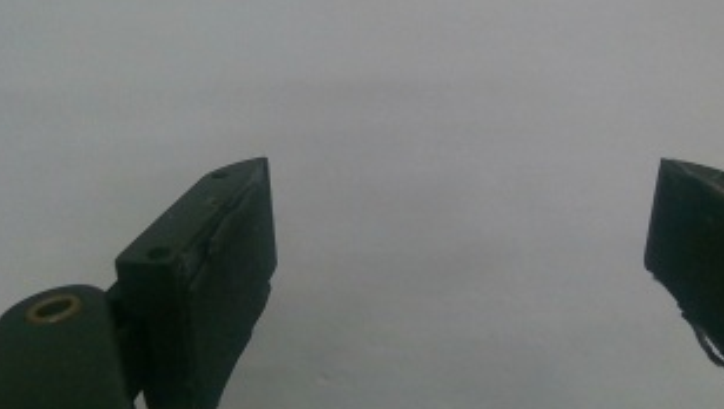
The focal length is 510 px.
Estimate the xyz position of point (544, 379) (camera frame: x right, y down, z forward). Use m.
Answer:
(0.046, 0.044, 0.127)

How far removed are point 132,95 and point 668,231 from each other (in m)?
0.150

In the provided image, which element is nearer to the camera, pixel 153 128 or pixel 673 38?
pixel 153 128

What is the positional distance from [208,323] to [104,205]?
8.7cm

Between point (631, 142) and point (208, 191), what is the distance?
0.144 meters

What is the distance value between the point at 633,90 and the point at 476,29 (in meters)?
0.063

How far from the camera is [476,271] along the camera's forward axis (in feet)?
0.459

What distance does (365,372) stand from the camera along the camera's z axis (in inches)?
4.94

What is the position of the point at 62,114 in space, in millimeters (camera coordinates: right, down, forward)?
(-87, -27, 156)

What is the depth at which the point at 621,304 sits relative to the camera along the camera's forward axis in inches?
5.41

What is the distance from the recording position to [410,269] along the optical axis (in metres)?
0.139

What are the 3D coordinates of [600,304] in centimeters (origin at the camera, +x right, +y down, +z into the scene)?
(6.6, 2.8, 13.7)

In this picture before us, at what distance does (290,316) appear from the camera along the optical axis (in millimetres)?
131

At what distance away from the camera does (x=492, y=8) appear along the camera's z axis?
194 mm

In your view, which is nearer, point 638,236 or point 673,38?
point 638,236

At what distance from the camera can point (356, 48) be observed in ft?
0.583

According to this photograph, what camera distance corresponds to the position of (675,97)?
178 millimetres

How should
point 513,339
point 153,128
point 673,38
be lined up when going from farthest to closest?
1. point 673,38
2. point 153,128
3. point 513,339

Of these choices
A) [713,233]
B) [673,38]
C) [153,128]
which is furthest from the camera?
[673,38]

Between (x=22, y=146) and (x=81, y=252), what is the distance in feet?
0.129

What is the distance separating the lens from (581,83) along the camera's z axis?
0.178m

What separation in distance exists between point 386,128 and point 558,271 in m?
0.068

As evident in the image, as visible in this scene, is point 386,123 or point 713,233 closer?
point 713,233
